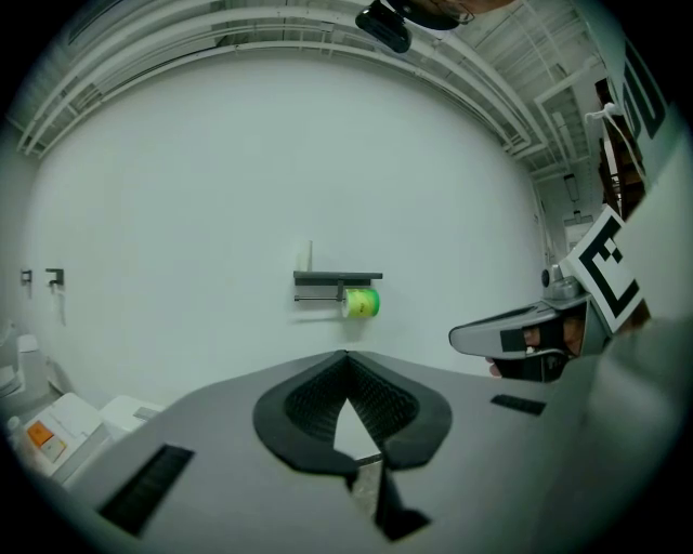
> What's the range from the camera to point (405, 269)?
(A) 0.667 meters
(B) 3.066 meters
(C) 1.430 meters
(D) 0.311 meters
(A)
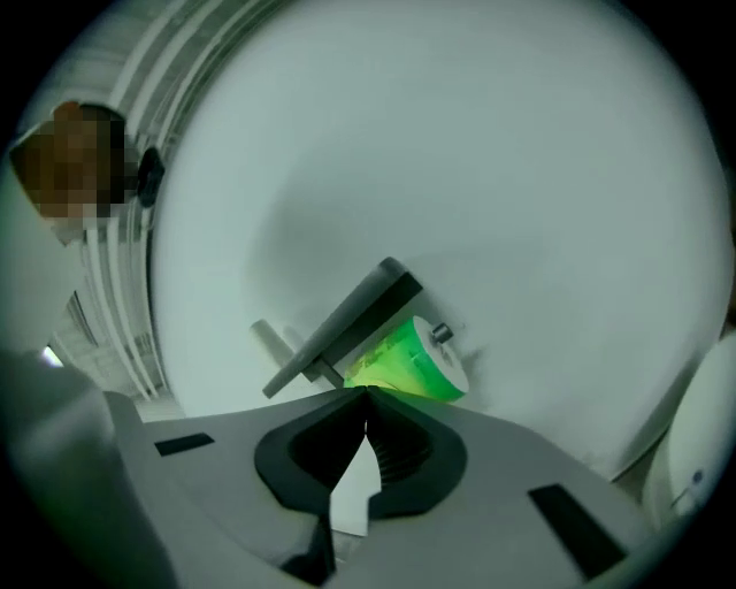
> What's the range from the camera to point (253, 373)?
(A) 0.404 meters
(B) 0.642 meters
(A)
